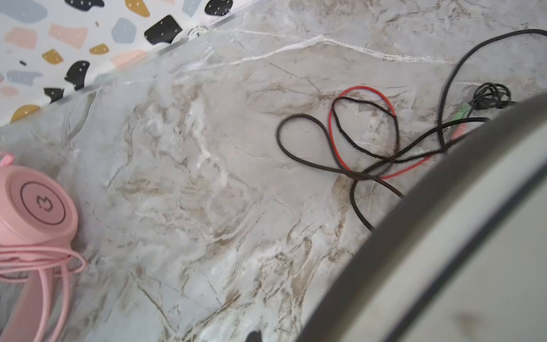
For this image, determine the depth of the pale headband at <13, 324>.
=> About 0.260 m
the depth at the spot at pixel <235, 45>?
=> About 0.429 m
What's the distance from my viewpoint to the spot at pixel <364, 231>?
=> About 0.286 m
Estimate how far from the lens the spot at pixel <106, 308> is.
=> About 0.298 m
How far are the pale headband at <13, 324> and the spot at pixel <247, 314> from each other?
=> About 0.236 m
